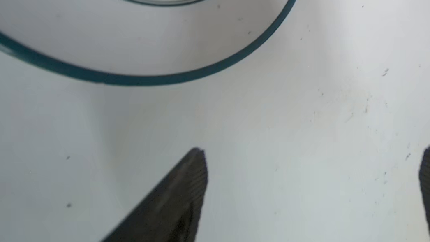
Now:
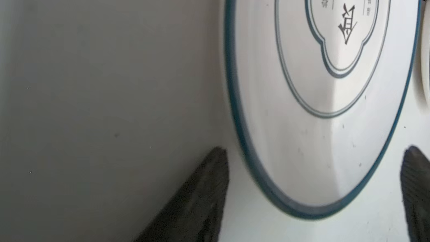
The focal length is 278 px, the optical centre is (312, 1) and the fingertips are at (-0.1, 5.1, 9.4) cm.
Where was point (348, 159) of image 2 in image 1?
[232, 32]
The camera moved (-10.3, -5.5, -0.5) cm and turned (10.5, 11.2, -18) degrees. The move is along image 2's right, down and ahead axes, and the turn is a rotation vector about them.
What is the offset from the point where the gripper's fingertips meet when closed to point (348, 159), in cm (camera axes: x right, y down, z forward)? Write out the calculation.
Same point in image 1: (232, 32)
Lens distortion: small
With the camera's turn undone = (232, 32) rotated by (-10.5, -11.2, 18) degrees = (151, 50)
Disparity in x = 151 - 348 = -197 px
Pixels from centre = 151 - 312 = -161 px
Depth = (focal length * move right - pixels from centre * move ahead) / disparity = (278 * (-10.3) - (-161) * (-0.5)) / (-197) = (-2863.4 - 80.5) / (-197) = -2943.9 / (-197) = 14.9 cm
Right of the camera ≈ 2.0 cm
Down from the camera ≈ 8.0 cm
From the fingertips = (right, down, depth) - fingertips = (2.0, 8.0, 14.9) - (-0.1, 5.1, 9.4) = (2.1, 2.9, 5.5) cm
Between the fingers? no
